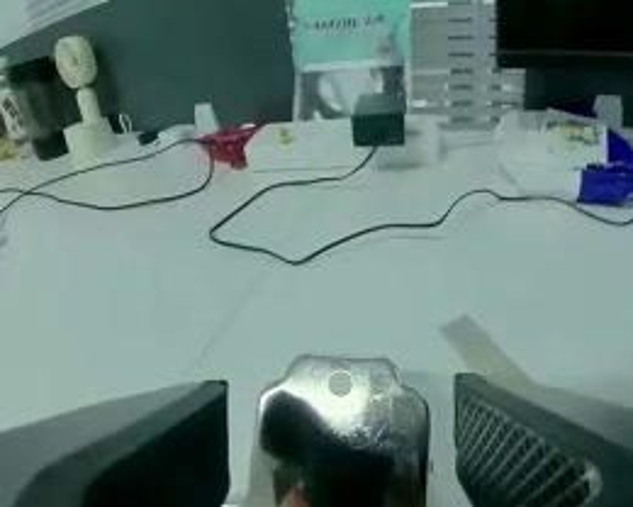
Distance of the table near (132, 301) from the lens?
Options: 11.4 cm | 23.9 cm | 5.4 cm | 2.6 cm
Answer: 23.9 cm
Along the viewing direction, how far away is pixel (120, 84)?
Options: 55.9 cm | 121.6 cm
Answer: 55.9 cm
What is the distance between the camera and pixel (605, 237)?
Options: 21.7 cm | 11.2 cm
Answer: 21.7 cm
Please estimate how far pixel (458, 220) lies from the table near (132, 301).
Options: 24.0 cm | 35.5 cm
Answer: 24.0 cm
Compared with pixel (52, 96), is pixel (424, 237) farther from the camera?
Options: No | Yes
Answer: No
